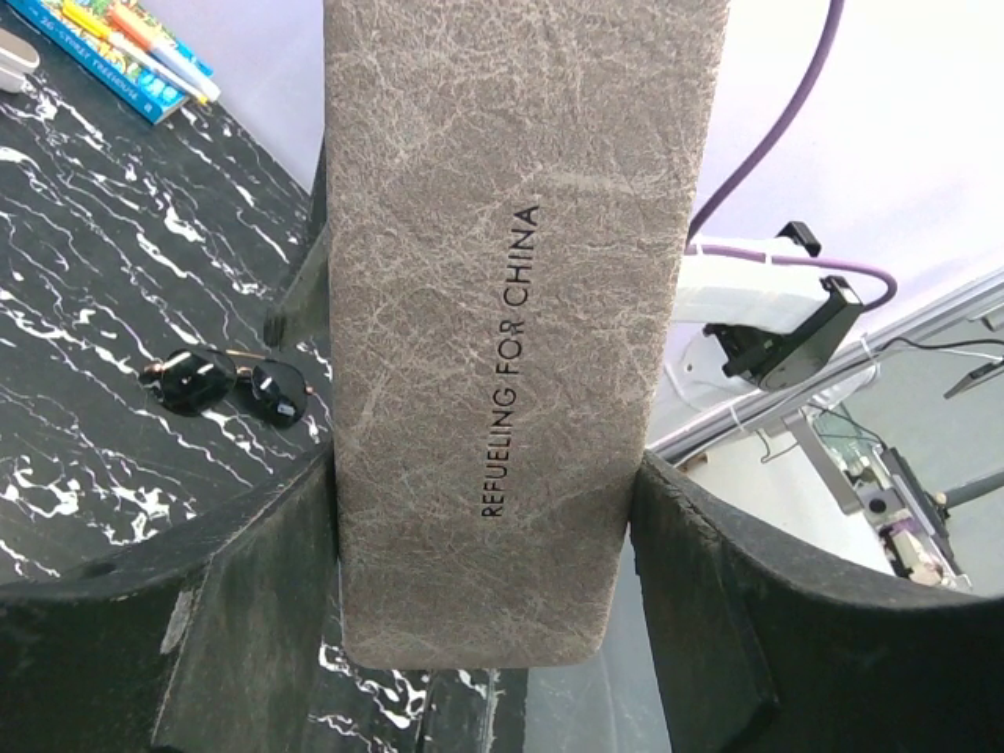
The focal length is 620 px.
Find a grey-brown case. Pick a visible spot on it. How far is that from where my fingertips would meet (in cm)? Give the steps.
Where the fingertips would meet: pixel (483, 458), depth ~ 14.9 cm
Grey-brown case: pixel (518, 141), depth ~ 9.9 cm
Ahead = object depth - fingertip depth = 9.9 - 14.9 = -5.0 cm
Right of the fingertips ~ 0.6 cm
Down from the fingertips ~ -5.7 cm
Total distance = sqrt(ahead**2 + right**2 + down**2) = sqrt((-5.0)**2 + 0.6**2 + (-5.7)**2) = 7.6 cm
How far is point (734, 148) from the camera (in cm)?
74.8
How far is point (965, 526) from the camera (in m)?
2.595
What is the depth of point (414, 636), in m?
0.144
